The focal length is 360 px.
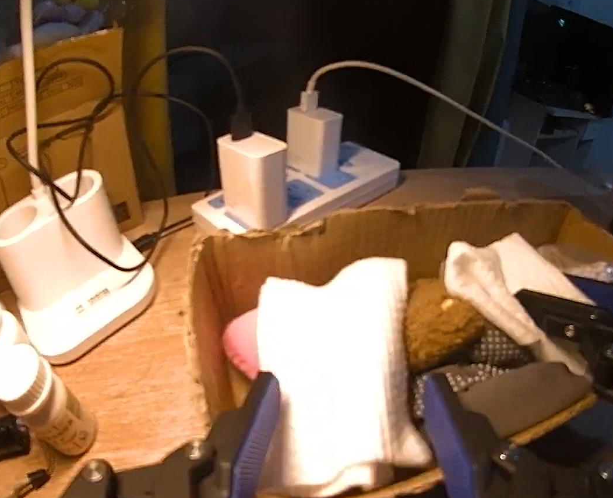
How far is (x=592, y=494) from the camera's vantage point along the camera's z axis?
0.152 ft

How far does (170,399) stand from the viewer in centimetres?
17.1

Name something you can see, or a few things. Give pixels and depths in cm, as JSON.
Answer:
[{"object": "cardboard box", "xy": [292, 242], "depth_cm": 18.0}, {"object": "white towel", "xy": [340, 365], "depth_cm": 13.0}]

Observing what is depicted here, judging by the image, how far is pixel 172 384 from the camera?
0.178 meters

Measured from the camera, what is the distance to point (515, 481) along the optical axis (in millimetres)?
55

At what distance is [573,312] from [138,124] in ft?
1.256

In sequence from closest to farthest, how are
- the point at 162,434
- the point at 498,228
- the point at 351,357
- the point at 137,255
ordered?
the point at 351,357, the point at 162,434, the point at 498,228, the point at 137,255

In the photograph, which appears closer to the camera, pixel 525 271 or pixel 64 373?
pixel 525 271

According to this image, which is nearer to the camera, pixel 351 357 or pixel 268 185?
pixel 351 357

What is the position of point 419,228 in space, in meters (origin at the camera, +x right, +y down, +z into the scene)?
(0.064, -0.012, 0.195)

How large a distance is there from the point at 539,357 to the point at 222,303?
162 mm

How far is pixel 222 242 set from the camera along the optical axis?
0.549 feet

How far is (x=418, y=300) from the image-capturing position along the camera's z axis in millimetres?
156

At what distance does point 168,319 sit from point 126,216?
119 mm

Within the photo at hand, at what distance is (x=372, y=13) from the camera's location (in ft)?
2.142

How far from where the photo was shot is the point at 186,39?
51.2cm

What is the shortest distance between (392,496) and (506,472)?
0.035 metres

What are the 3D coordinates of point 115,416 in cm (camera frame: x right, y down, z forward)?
(-10.8, 8.6, 15.9)
